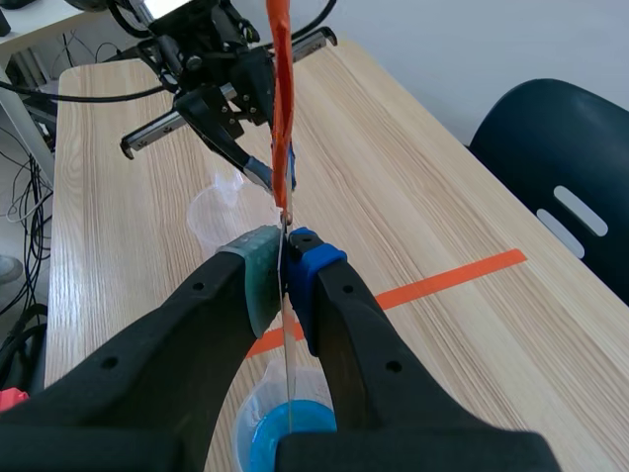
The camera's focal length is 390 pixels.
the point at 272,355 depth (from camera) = 381 mm
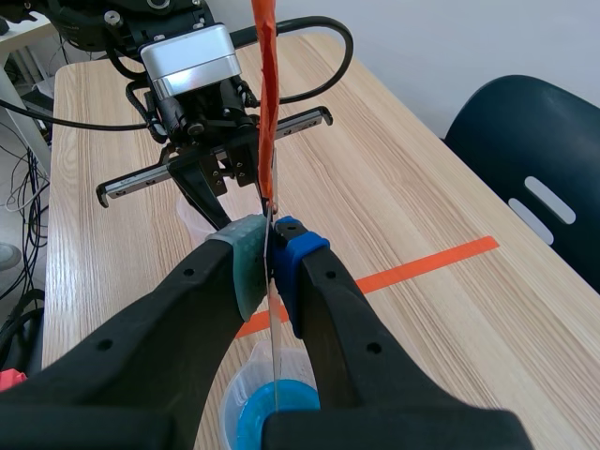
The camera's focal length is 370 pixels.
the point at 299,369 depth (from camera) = 360 mm
